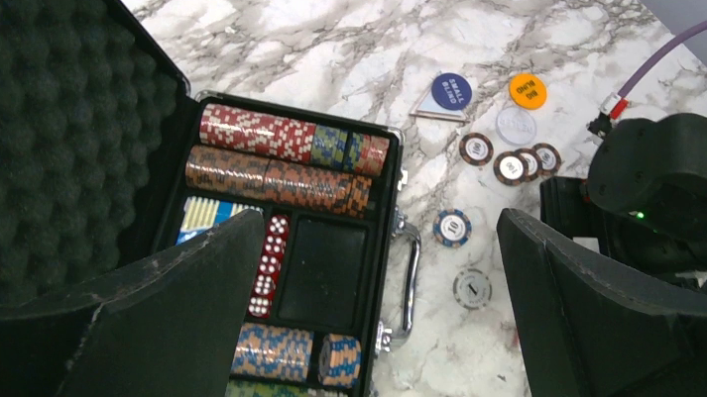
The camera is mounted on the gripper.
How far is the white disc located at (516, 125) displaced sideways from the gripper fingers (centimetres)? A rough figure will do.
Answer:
The lateral shift required before the jaws line up with the white disc located at (516, 125) is 14 centimetres to the right.
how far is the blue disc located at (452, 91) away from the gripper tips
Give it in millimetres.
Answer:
The distance from the fingertips to the blue disc located at (452, 91) is 370 millimetres.
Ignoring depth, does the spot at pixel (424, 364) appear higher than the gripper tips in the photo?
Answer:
Nope.
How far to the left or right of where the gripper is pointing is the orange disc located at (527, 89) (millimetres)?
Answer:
Laterally, the orange disc located at (527, 89) lies away from the gripper tips by 162 millimetres to the right.
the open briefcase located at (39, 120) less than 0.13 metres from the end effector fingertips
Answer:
nope
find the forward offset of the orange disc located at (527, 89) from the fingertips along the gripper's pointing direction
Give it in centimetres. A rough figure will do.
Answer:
Looking down the gripper's axis, the fingertips are behind the orange disc located at (527, 89) by 33 centimetres.
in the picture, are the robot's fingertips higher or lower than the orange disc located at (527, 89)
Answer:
In the picture, the robot's fingertips appear lower than the orange disc located at (527, 89).
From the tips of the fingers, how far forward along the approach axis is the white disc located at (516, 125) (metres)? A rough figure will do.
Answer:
The along-axis distance from the fingertips to the white disc located at (516, 125) works out to 0.28 metres.
